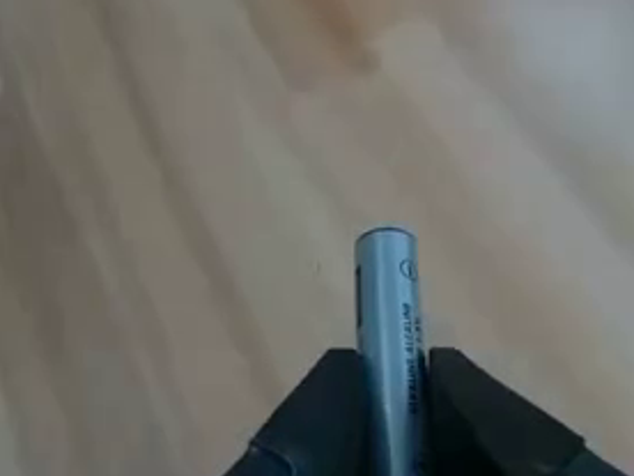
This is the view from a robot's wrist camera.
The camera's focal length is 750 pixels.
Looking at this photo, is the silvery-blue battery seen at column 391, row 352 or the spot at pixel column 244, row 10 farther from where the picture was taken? the spot at pixel column 244, row 10
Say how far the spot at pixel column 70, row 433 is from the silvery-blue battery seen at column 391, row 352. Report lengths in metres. 0.08 m
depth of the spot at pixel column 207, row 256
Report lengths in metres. 0.17 m
